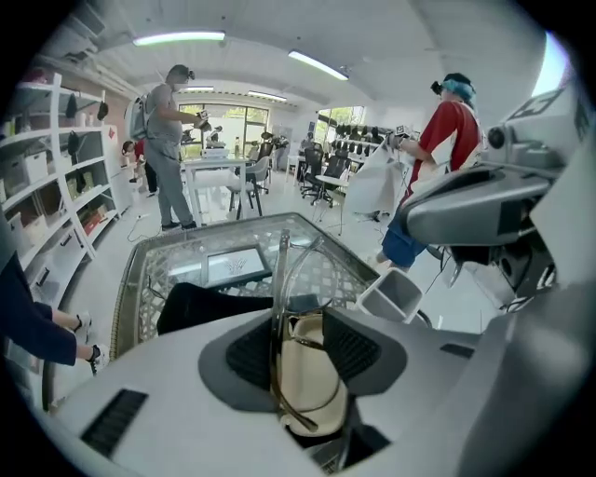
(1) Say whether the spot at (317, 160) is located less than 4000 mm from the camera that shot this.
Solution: Yes.
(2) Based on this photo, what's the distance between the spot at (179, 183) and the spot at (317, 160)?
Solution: Approx. 2477 mm.
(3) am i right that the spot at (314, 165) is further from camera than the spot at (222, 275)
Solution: Yes.
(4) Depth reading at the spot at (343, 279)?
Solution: Approx. 348 mm.
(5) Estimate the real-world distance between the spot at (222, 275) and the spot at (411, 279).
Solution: Approx. 396 mm.
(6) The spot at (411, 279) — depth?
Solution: Approx. 234 mm.
